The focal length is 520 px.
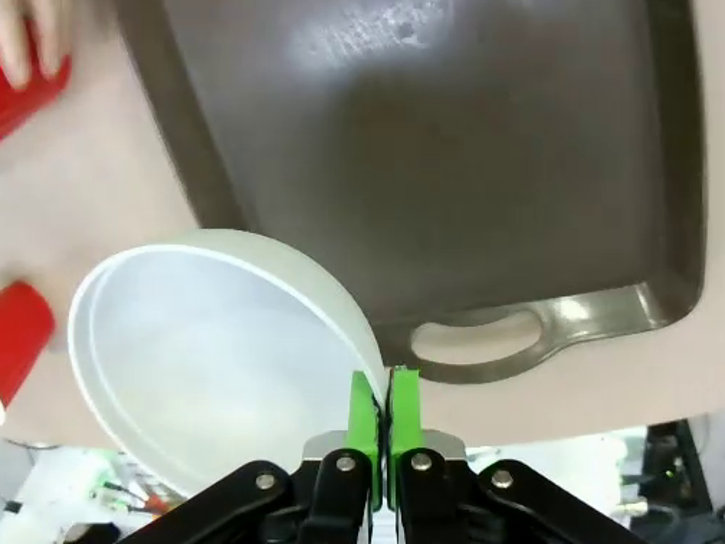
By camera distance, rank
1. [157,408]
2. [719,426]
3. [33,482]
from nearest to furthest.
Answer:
[157,408] < [33,482] < [719,426]

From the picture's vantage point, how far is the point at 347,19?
0.242 m

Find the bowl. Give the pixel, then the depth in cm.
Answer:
(199,344), 17.4 cm

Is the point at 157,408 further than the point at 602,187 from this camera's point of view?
No

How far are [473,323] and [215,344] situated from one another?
198 millimetres

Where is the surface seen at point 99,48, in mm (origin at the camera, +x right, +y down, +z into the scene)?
(-164, -138, 274)

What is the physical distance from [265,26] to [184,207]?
0.437 feet

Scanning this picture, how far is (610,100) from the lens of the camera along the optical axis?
0.240 meters

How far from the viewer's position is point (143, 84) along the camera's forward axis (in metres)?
0.255

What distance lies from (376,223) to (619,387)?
0.713 feet

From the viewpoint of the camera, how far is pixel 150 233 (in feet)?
1.131

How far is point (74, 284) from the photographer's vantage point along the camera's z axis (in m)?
0.391

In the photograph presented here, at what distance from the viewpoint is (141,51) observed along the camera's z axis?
0.250 meters

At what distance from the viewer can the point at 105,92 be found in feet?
0.952

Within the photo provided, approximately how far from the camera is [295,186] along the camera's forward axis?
0.986ft

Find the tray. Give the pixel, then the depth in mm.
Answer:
(415, 92), 258 mm

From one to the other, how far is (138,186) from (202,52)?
107 mm

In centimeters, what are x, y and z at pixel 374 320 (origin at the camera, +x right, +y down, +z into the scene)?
(0.8, 3.2, 34.4)

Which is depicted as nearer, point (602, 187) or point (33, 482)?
point (602, 187)
